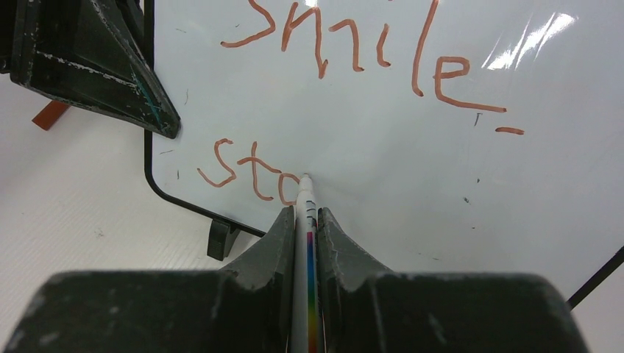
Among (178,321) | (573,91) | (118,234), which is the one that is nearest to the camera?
(178,321)

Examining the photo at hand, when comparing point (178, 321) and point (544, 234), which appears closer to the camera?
point (178, 321)

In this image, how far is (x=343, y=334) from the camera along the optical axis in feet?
0.187

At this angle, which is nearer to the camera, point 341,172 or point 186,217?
point 341,172

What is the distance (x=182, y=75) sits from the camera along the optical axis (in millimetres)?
191

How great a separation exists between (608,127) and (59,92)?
291 mm

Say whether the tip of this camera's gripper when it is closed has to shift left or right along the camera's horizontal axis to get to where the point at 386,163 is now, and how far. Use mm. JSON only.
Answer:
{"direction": "right", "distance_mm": 46}

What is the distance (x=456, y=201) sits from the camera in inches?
7.16

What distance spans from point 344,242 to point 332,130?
0.313ft

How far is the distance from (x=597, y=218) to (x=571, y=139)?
0.162 ft

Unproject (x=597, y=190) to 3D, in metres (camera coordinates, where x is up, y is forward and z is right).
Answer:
(-0.006, 0.161, 0.147)

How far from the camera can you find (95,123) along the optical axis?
27.6cm

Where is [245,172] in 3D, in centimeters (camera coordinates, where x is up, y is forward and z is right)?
(0.4, 21.2, -4.3)

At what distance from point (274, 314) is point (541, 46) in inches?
6.31

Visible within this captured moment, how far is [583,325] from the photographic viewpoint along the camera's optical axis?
257mm

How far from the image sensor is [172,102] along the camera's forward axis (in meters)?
0.201

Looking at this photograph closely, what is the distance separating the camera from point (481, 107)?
0.157m

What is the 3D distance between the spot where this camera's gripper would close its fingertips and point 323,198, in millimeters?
56

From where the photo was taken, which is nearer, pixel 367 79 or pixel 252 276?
pixel 252 276

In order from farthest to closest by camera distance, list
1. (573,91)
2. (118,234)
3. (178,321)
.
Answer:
(118,234)
(573,91)
(178,321)

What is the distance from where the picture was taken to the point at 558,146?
156mm

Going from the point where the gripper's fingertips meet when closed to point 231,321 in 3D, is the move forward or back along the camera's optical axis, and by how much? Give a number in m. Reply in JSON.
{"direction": "back", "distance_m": 0.107}

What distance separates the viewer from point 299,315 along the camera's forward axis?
9.3 cm

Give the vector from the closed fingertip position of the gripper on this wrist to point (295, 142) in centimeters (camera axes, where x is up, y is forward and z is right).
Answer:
(3.8, 4.2, -0.7)

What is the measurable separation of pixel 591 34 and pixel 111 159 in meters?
0.318

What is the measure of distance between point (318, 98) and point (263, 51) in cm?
3.9

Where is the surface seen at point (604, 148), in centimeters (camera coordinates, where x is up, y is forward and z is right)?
(1.4, 15.2, 14.2)
